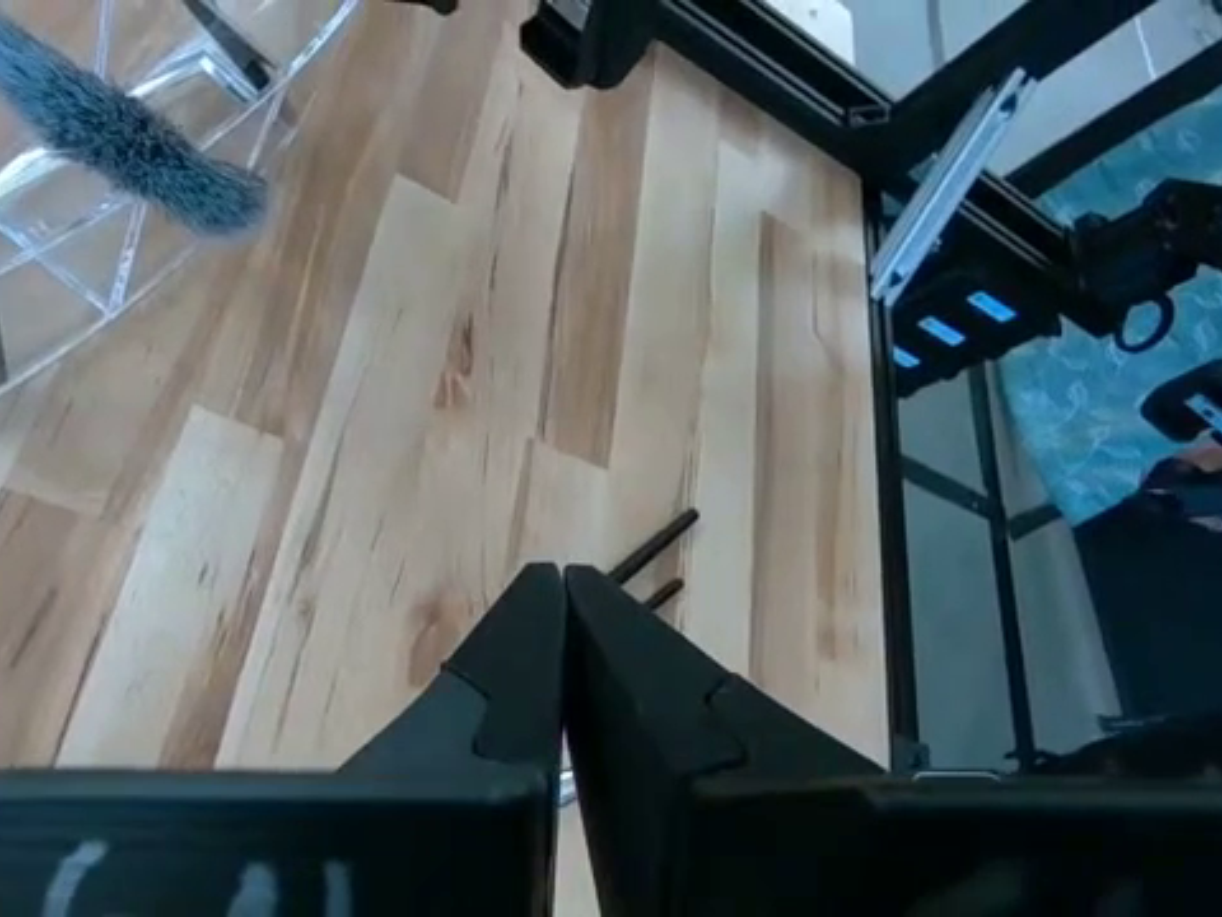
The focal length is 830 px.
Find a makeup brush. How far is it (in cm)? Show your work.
Location: (98, 126)
Edges: (70, 158), (115, 87)
Size in the image = √((115 − 70)² + (158 − 87)²) = 84 px
Physical size ≈ 1.8 cm
Depth = focal length × physical size / size in the image = 830 × 1.8 / 84 = 17.8 cm
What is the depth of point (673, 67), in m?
0.506
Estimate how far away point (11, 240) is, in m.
0.278
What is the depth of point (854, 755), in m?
0.063
